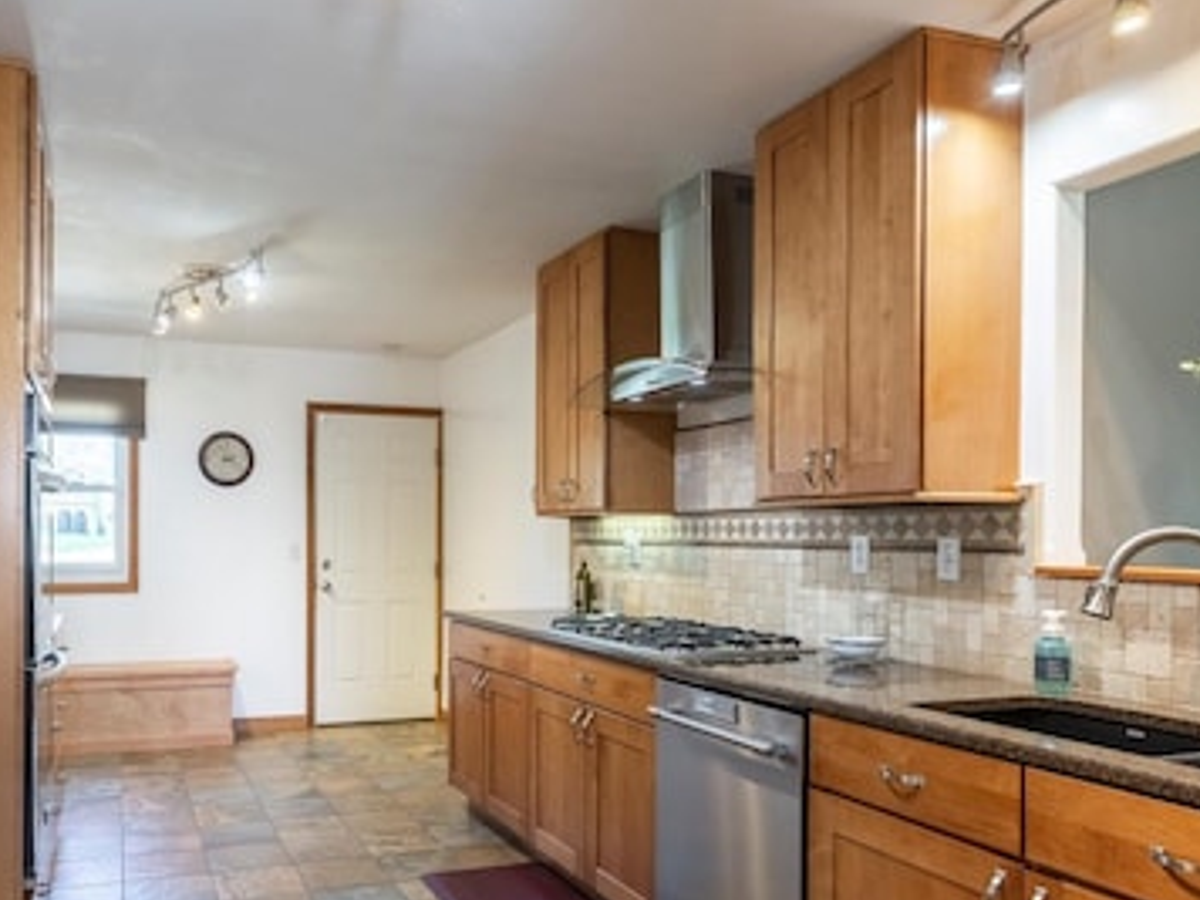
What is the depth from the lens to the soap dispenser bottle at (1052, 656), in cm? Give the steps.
Edge pixels: (1053, 608), (1053, 694)
True size across the view ≈ 19.4 cm
Size in pixels = 694 − 608 = 86 px
Focal length ≈ 980 px
Depth = focal length × true size ÷ size in pixels = 980 × 19.4 ÷ 86 = 221.1 cm
